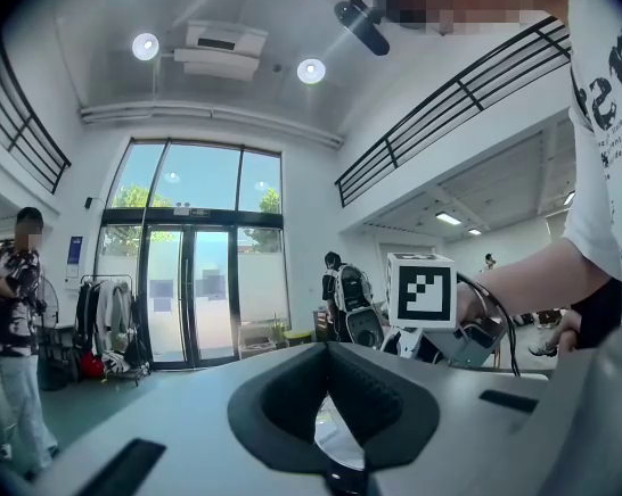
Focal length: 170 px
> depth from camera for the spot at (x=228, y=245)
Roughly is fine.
approximately 338 cm
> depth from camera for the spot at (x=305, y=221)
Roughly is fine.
approximately 405 cm
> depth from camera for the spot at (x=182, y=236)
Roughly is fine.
approximately 305 cm
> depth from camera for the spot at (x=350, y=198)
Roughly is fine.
approximately 421 cm
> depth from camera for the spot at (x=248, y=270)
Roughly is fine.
approximately 344 cm
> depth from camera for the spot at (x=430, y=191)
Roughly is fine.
approximately 268 cm
